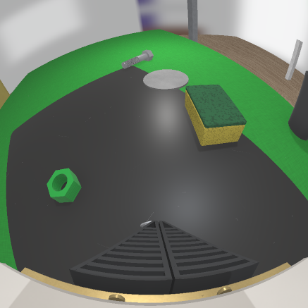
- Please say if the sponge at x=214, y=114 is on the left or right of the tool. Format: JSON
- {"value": "right"}
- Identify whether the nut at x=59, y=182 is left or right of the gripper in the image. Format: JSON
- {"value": "left"}
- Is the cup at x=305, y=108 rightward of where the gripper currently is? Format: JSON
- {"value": true}
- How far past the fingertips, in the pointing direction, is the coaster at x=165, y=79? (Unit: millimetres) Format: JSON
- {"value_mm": 226}
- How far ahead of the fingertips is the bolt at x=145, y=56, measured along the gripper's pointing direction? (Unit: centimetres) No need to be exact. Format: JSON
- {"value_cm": 31}
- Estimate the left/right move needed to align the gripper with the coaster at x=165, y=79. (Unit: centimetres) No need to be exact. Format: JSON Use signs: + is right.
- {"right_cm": 4}
